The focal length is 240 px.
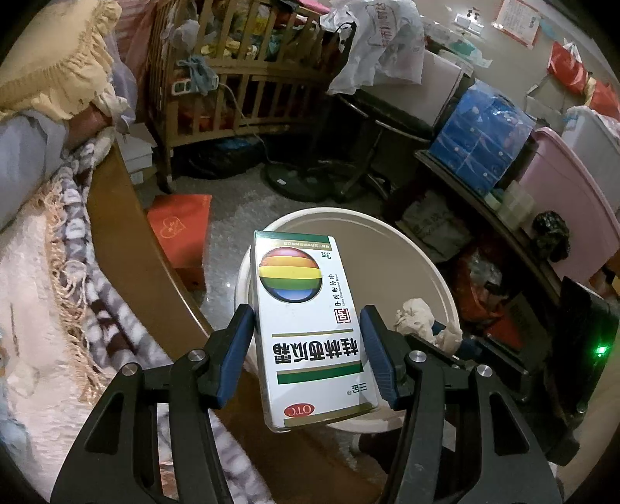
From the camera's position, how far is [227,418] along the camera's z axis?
0.426 ft

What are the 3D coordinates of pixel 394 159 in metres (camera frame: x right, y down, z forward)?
(0.441, -0.475, 1.087)

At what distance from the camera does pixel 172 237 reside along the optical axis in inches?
24.19

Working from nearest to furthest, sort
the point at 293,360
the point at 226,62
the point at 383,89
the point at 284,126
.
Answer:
the point at 293,360
the point at 226,62
the point at 383,89
the point at 284,126

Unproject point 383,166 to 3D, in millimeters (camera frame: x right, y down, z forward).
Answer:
(407, -461, 1170)

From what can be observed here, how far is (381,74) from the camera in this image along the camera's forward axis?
2.376 ft

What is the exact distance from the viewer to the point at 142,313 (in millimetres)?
158

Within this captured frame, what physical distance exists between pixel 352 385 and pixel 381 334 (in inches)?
1.08

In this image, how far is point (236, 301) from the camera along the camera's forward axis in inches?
7.53

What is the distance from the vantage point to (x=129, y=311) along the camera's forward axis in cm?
13.9

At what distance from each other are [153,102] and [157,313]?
1132 millimetres

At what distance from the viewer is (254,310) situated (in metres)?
0.113

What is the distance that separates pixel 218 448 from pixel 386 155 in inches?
50.10

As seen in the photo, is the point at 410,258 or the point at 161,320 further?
the point at 410,258

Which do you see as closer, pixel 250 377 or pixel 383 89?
pixel 250 377

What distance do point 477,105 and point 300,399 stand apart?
3.055 ft

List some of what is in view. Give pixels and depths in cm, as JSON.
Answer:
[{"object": "round cream plastic bin", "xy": [426, 264], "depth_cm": 30.2}]

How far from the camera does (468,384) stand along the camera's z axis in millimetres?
63
